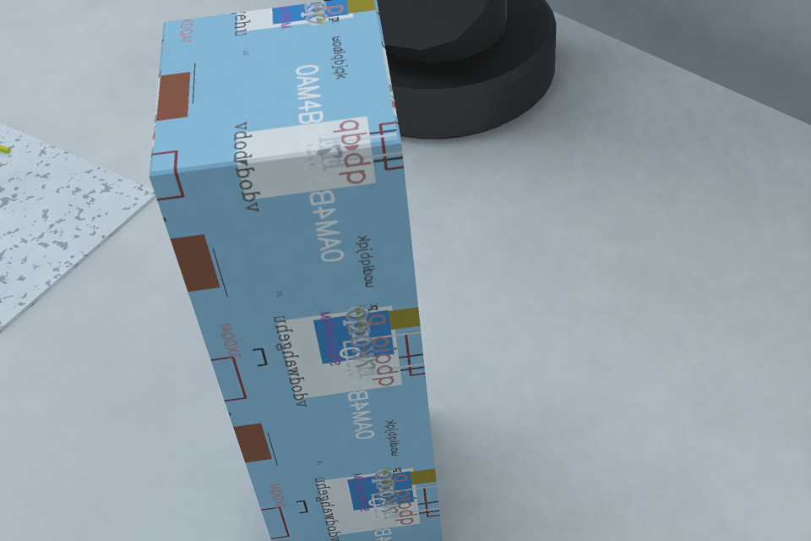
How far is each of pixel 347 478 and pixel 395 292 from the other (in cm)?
9.6

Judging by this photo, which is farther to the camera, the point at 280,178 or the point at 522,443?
the point at 522,443

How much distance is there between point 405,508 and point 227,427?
0.113 metres

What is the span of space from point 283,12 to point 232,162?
0.069m

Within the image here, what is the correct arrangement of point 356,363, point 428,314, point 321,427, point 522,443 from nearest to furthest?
1. point 356,363
2. point 321,427
3. point 522,443
4. point 428,314

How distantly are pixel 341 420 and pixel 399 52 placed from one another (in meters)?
0.302

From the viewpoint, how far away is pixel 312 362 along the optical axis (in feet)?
1.061

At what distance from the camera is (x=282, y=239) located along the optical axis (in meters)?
0.285

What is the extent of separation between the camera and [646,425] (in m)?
0.450

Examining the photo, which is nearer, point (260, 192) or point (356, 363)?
point (260, 192)

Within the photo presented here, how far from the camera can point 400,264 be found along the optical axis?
0.297 metres

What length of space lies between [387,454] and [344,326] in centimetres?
7.0

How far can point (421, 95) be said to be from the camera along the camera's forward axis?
573mm

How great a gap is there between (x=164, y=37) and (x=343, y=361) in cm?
11.2

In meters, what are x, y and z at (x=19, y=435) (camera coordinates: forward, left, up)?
(0.473, 0.176, -0.075)

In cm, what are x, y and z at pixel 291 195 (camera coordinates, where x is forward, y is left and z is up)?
(27.4, 3.0, 2.0)

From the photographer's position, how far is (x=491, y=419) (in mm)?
459

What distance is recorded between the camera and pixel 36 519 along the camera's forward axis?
1.448ft

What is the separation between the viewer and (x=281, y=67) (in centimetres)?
29.2

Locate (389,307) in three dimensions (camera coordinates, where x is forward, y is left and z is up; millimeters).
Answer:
(309, 5, -11)

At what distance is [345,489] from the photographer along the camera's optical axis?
37.6 centimetres

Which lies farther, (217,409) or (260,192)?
(217,409)

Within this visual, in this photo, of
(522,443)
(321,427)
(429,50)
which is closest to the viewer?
(321,427)
